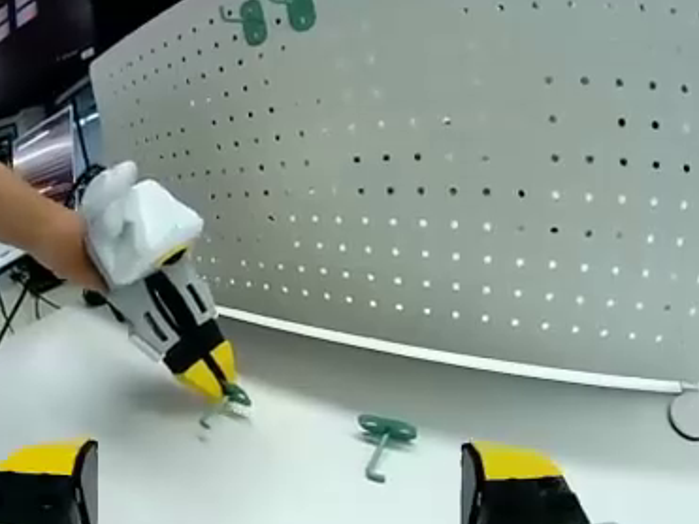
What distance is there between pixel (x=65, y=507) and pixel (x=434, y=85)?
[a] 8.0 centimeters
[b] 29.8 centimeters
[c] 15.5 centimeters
b
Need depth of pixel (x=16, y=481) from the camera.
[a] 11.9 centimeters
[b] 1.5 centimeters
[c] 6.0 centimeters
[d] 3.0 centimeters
c
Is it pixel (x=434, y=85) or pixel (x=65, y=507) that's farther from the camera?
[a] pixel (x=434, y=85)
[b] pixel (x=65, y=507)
a
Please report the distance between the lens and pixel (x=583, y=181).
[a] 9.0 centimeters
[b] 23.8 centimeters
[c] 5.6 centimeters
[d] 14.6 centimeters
b
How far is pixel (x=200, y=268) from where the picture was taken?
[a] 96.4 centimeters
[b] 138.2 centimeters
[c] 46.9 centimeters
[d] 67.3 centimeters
c
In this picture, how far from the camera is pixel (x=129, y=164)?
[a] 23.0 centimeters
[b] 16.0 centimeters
a
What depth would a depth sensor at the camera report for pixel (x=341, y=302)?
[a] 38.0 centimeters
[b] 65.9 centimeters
a
